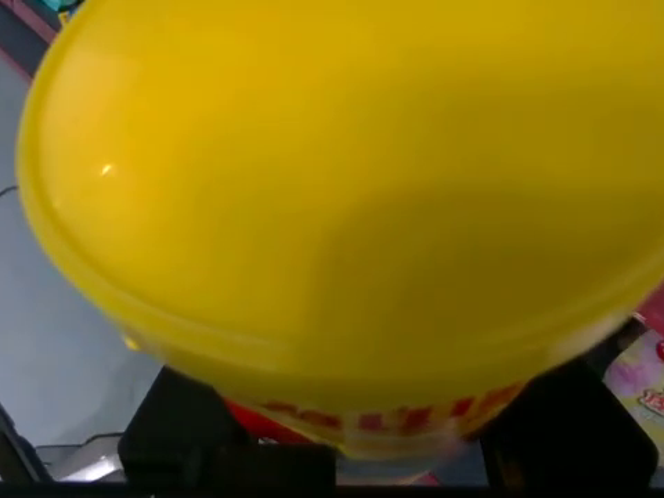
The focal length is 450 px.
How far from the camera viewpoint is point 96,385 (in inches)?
45.87

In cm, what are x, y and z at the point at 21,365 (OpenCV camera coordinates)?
(-82.7, 31.1, 118.0)

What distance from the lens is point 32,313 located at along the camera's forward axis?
1.255 meters

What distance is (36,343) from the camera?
1.213 metres

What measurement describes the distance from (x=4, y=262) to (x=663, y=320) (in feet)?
5.134

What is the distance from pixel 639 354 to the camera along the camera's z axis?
53.8cm

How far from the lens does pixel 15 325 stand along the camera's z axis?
48.53 inches

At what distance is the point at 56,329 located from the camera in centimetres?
123.6

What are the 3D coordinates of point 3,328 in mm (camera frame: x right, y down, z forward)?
(-908, 220, 1225)

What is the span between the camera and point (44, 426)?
110.9 cm

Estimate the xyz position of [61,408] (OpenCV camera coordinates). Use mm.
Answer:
(-686, 406, 1128)

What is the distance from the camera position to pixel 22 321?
1240mm

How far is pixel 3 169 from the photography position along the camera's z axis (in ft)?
4.806
